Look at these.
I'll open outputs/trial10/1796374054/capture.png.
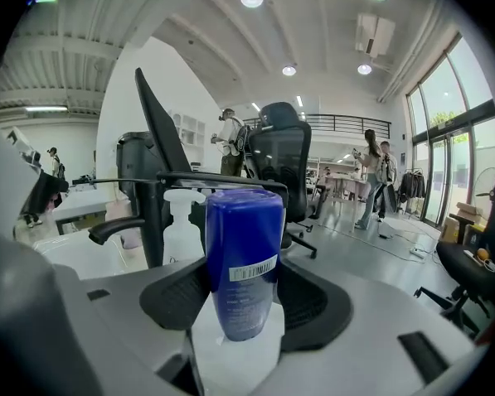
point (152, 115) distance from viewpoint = 23.4 cm
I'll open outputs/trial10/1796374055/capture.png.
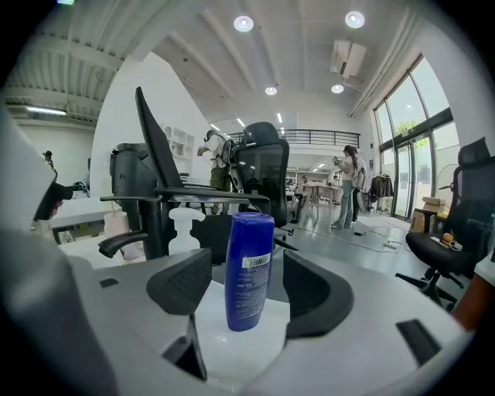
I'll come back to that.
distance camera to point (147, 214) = 16.4 cm
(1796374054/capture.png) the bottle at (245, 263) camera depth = 6.0 cm
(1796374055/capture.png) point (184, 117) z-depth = 243.3 cm
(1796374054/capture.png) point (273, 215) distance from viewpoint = 6.1 cm
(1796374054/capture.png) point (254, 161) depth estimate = 99.4 cm
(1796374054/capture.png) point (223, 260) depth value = 6.0 cm
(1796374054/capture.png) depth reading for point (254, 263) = 6.1 cm
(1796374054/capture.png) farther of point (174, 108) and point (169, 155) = Point (174, 108)
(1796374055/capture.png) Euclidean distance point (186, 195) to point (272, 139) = 68.8 cm
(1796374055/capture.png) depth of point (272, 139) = 75.0 cm
